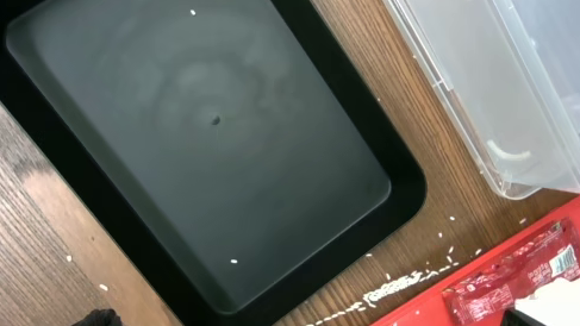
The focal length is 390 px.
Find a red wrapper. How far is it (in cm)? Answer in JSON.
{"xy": [546, 257], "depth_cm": 31.8}
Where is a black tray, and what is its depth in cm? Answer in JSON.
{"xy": [181, 87], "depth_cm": 27.5}
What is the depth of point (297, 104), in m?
0.29
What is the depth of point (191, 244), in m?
0.28
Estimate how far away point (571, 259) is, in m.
0.33
